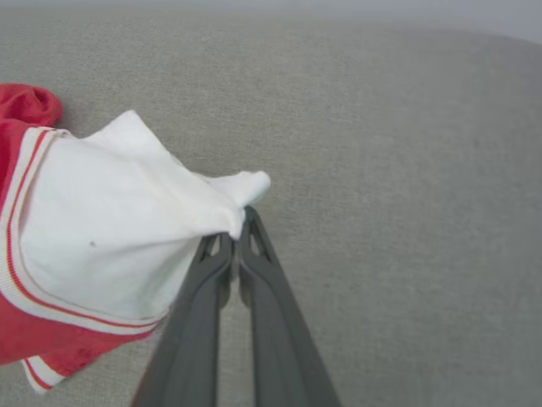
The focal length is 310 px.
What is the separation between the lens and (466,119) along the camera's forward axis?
278 millimetres

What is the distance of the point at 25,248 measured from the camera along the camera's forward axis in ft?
0.340

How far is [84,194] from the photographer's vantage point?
0.355ft

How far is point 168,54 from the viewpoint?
0.949 ft

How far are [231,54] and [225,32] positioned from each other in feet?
0.120

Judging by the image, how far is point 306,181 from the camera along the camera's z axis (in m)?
0.240

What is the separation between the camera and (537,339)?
0.216 m

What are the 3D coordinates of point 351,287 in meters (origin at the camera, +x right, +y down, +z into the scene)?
(0.053, 0.056, 0.214)

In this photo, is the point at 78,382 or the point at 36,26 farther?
the point at 36,26

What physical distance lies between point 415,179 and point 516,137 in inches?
4.16

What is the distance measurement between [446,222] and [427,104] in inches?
4.35

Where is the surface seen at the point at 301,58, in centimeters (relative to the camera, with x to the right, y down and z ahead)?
(2.9, -14.0, 29.5)

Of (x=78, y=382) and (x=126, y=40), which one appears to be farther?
(x=126, y=40)

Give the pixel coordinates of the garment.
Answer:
(100, 226)

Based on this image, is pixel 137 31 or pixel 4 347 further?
pixel 137 31

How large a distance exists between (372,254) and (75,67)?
32.0 cm

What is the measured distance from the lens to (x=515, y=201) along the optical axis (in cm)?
25.2

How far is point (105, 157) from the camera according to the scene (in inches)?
4.50
